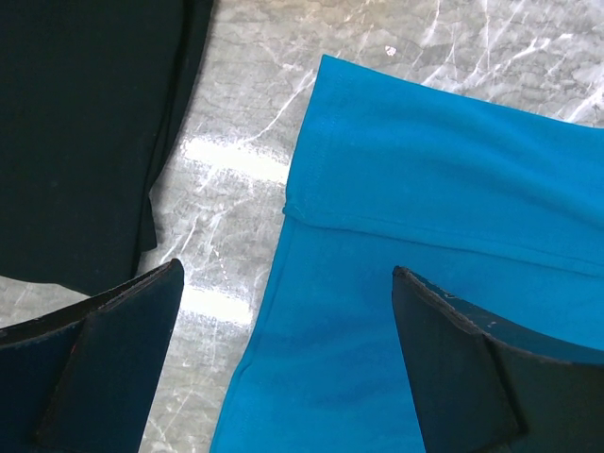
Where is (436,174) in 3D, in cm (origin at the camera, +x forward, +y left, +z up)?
(24.6, -9.1, 3.7)

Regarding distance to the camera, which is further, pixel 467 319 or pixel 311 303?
pixel 311 303

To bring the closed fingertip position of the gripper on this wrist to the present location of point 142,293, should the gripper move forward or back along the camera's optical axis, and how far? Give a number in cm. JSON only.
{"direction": "back", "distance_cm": 3.7}

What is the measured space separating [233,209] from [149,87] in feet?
0.300

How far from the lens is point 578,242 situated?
0.816ft

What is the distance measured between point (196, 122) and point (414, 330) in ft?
0.646

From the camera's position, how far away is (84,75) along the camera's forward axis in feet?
0.734

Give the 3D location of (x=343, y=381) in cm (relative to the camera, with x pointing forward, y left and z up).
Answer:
(25.5, -3.0, -10.6)

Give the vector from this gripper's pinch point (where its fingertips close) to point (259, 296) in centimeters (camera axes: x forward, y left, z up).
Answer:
(10.4, 2.3, -2.9)

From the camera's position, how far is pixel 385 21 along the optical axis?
24.6cm

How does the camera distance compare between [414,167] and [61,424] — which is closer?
[61,424]

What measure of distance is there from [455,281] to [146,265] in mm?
211

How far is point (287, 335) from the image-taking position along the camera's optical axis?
0.253m

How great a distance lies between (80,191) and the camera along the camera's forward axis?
22.9 cm

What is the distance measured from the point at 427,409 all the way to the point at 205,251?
0.592ft

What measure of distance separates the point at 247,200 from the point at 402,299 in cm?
14.5

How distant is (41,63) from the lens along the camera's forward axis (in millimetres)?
224

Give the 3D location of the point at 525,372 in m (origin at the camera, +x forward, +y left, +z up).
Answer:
(0.061, -0.037, -0.024)

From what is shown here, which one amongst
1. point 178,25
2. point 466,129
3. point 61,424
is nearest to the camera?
point 61,424

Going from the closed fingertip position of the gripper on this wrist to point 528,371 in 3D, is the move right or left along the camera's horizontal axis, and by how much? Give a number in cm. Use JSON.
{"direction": "right", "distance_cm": 4.3}

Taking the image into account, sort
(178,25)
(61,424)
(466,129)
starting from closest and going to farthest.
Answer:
(61,424) → (178,25) → (466,129)

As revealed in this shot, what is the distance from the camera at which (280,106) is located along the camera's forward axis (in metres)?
0.247

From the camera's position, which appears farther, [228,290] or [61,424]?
[228,290]

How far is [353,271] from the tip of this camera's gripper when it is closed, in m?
0.111

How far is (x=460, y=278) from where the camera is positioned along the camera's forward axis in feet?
0.824

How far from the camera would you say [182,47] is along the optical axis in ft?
0.757

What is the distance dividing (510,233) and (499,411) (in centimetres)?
21.1
